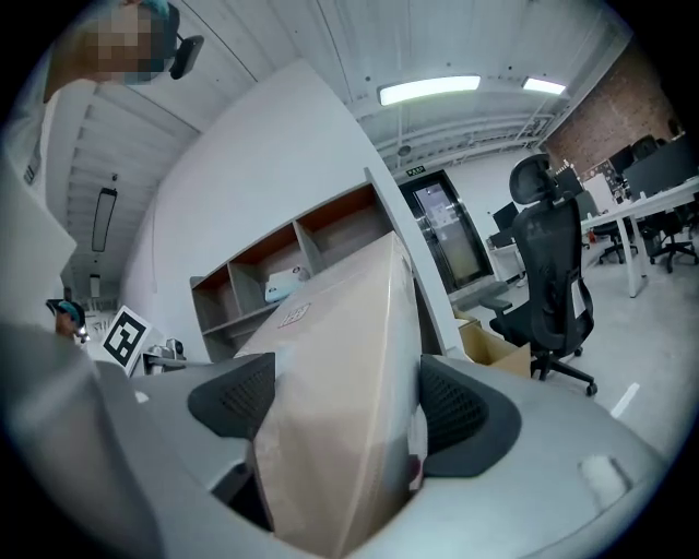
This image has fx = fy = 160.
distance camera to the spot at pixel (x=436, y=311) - 19 inches
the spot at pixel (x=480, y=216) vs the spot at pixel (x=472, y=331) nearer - The spot at pixel (x=472, y=331)
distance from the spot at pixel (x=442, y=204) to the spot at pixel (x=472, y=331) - 111 inches
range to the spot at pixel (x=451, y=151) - 95 inches
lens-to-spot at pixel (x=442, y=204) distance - 111 inches
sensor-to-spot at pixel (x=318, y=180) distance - 23 inches
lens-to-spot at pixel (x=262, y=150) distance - 26 inches
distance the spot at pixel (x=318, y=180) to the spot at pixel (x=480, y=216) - 133 inches
